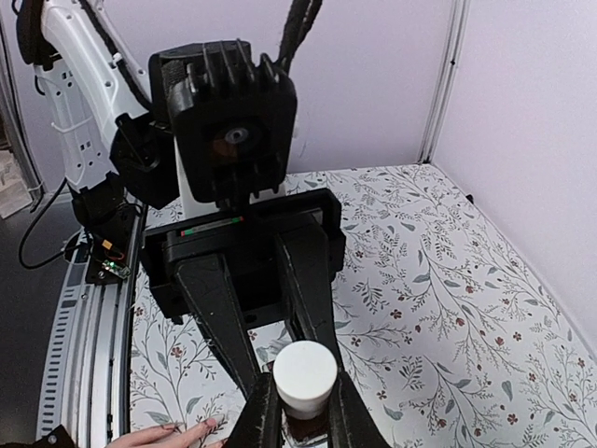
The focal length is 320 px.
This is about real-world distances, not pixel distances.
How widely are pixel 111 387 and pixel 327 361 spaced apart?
0.39 meters

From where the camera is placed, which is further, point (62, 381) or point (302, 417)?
point (62, 381)

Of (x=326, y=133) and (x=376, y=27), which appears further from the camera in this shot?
(x=326, y=133)

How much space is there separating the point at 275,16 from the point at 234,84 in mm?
593

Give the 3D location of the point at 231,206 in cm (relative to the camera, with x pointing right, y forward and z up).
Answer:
(-3.1, 14.5, 0.7)

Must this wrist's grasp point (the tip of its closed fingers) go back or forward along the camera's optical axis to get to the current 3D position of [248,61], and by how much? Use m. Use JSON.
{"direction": "back", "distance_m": 0.017}

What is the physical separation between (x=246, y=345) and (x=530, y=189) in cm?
64.6

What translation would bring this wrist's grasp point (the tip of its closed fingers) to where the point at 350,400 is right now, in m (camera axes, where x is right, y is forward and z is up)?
(0.012, -0.020, 0.006)

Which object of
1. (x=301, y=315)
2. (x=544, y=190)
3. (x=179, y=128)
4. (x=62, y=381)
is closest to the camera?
(x=179, y=128)

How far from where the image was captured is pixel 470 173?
27.28 inches

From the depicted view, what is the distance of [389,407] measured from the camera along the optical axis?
1.088 ft

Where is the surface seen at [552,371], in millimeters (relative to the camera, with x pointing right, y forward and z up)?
(393, 345, -233)

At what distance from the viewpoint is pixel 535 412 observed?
0.30 meters

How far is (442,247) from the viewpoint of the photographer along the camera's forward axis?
552 mm

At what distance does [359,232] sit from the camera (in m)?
0.57

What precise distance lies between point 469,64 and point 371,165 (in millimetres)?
375

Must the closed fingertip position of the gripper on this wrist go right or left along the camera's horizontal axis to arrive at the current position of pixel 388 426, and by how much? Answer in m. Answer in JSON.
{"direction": "right", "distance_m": 0.104}

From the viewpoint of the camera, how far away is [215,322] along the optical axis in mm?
110

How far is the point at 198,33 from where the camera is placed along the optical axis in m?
0.52

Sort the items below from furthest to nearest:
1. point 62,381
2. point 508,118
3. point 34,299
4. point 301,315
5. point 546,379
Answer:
1. point 508,118
2. point 34,299
3. point 546,379
4. point 62,381
5. point 301,315

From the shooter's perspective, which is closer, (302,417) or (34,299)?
(302,417)

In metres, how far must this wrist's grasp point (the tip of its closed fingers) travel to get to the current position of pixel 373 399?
0.31

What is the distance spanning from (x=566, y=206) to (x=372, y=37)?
52.7cm

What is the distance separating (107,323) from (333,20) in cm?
68.6

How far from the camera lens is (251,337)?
402 millimetres

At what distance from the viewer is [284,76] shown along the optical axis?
8.0 cm

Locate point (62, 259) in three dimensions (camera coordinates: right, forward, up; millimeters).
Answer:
(-432, 467, -70)
